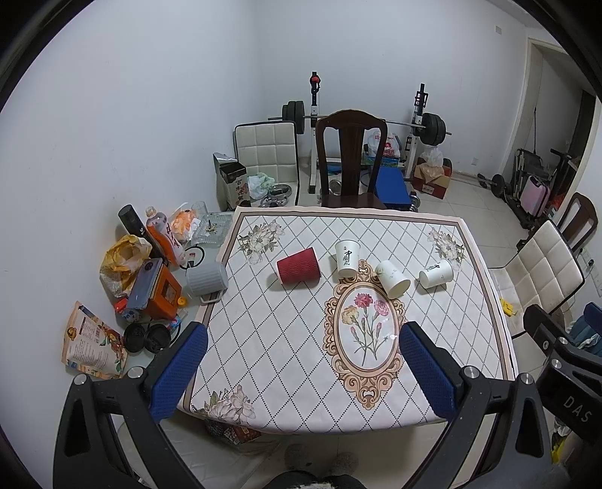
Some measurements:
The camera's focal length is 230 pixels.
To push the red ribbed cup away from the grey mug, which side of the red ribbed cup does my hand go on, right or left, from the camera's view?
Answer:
left
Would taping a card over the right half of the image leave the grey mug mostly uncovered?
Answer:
yes
